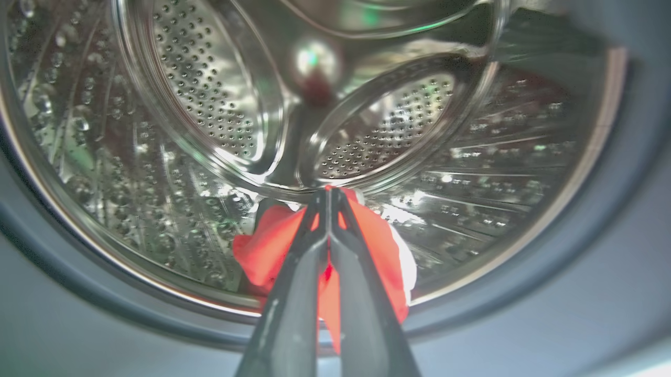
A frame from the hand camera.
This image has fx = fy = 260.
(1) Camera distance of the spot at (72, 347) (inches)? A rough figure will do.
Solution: 5
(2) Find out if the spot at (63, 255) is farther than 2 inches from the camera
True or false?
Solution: true
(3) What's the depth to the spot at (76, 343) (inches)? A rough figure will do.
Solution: 5
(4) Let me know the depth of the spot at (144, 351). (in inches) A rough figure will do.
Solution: 7
